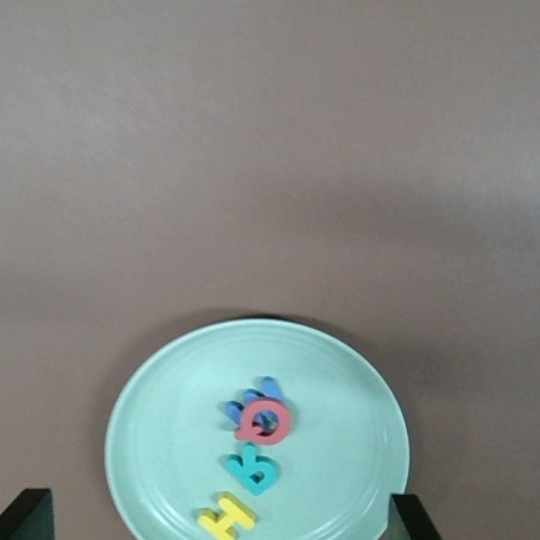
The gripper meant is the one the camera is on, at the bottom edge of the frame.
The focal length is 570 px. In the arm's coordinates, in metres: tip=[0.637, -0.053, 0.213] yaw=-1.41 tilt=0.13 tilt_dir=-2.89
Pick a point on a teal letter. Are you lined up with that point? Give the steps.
Teal letter: at (250, 467)
Spot straight below the gripper: (237, 334)
Offset right in the picture ≈ 0.006 m
Offset up in the picture ≈ -0.096 m
Picture right, in the arm's axes = (cos(yaw), sin(yaw)) = (cos(-1.41), sin(-1.41)) = (0.160, -0.987)
Picture up, in the arm's axes = (-sin(yaw), cos(yaw)) = (0.987, 0.160)
Move = offset right × picture right + offset up × picture up = 0.006 × (0.160, -0.987) + (-0.096) × (0.987, 0.160) = (-0.094, -0.021) m
Target = tip + move = (0.637, -0.053) + (-0.094, -0.021) = (0.543, -0.074) m
Distance to move = √((-0.094)² + (-0.021)²) = 0.096 m
Lined up (within 0.02 m)? 0.096 ≥ 0.02, so no
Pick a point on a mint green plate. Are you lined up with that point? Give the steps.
Mint green plate: at (167, 447)
Spot straight below the gripper: (237, 334)
Offset right in the picture ≈ -0.052 m
Offset up in the picture ≈ -0.083 m
Picture right, in the arm's axes = (cos(yaw), sin(yaw)) = (cos(-1.41), sin(-1.41)) = (0.160, -0.987)
Picture up, in the arm's axes = (-sin(yaw), cos(yaw)) = (0.987, 0.160)
Move = offset right × picture right + offset up × picture up = -0.052 × (0.160, -0.987) + (-0.083) × (0.987, 0.160) = (-0.090, 0.038) m
Target = tip + move = (0.637, -0.053) + (-0.090, 0.038) = (0.547, -0.015) m
Distance to move = √((-0.090)² + 0.038²) = 0.098 m
Lined up (within 0.02 m)? 0.098 ≥ 0.02, so no
